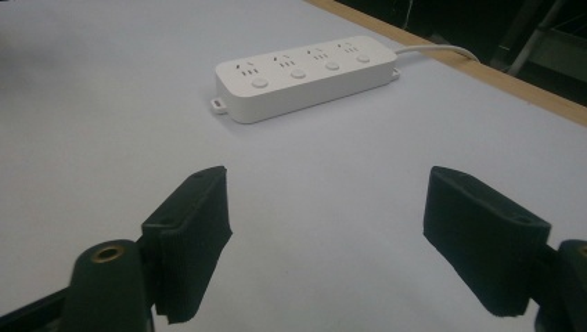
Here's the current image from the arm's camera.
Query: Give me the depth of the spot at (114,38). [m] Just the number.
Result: 0.384
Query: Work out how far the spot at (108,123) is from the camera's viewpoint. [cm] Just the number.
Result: 27.5
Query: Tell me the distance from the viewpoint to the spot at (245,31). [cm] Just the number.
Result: 42.7
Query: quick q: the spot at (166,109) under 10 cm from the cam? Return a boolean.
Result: false
